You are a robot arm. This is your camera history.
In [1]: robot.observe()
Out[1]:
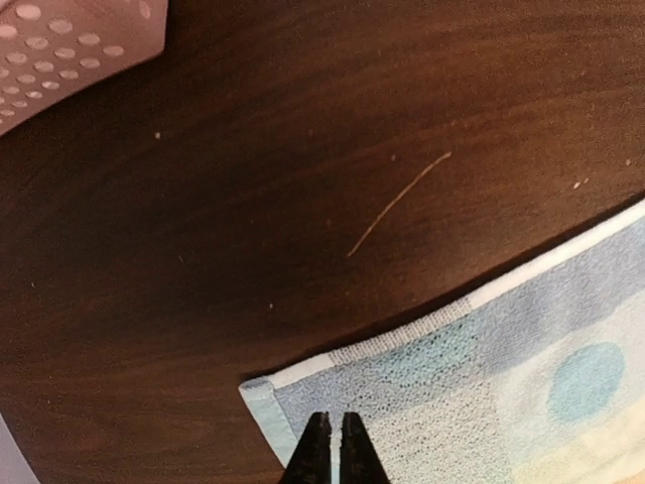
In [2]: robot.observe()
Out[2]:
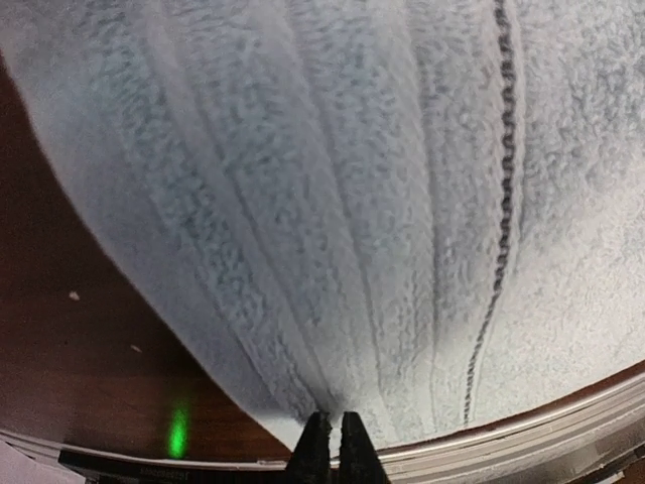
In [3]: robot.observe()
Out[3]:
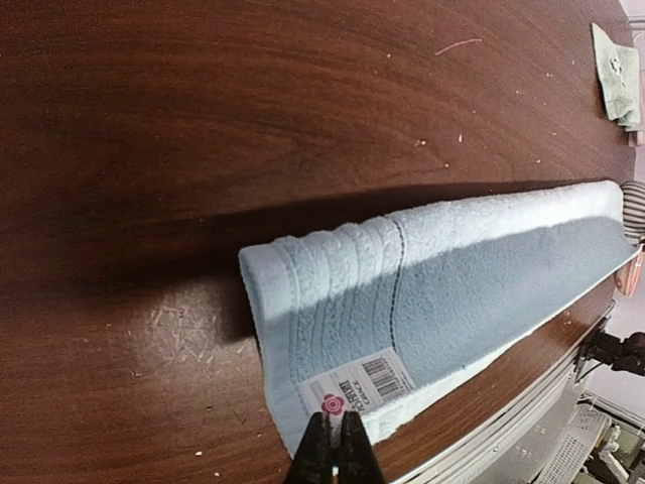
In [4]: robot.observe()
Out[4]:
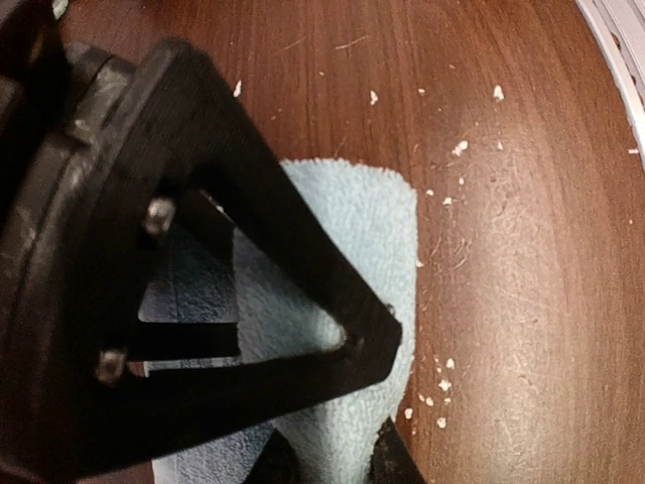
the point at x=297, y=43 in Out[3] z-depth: 12.6 cm.
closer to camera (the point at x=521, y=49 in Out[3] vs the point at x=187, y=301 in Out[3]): The point at x=187, y=301 in Out[3].
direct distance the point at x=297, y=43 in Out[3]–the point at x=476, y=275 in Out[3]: 17.0 cm.
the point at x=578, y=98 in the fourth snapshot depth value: 11.1 cm.
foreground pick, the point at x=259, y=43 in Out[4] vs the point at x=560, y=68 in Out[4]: The point at x=560, y=68 in Out[4].
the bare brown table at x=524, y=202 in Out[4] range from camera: 11.3 cm.
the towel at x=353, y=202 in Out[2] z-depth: 5.4 cm.
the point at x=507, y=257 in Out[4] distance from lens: 11.3 cm.
